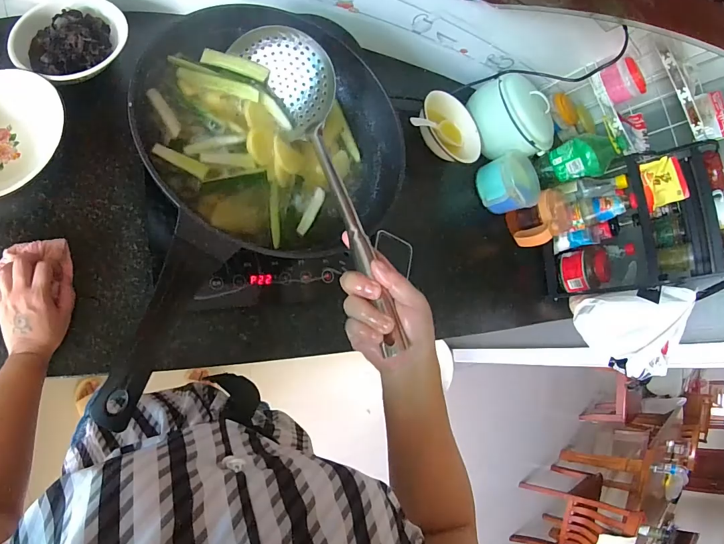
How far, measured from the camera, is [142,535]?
0.156m

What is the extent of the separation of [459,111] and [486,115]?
0.072m

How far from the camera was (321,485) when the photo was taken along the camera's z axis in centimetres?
24.0

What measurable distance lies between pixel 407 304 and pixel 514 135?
0.648 metres

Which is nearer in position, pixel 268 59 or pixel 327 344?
pixel 268 59

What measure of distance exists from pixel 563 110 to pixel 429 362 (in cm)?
89.7

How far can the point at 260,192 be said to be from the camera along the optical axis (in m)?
0.473

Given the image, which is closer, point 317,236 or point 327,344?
point 317,236

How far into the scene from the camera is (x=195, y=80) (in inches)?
16.93

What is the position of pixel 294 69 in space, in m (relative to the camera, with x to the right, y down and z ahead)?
(-0.071, -0.261, 0.482)

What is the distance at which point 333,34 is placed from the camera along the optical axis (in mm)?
523

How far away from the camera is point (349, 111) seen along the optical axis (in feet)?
1.879

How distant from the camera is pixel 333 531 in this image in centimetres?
20.3

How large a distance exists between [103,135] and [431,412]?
528mm

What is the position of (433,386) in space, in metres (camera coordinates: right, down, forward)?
(0.074, 0.108, 0.389)

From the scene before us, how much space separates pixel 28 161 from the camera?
390mm

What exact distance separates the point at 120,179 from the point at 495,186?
2.293 feet

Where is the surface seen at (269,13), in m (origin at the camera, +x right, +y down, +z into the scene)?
(-0.098, -0.354, 0.473)

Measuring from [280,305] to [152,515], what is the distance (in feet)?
1.366

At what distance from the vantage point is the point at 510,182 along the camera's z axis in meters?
0.785
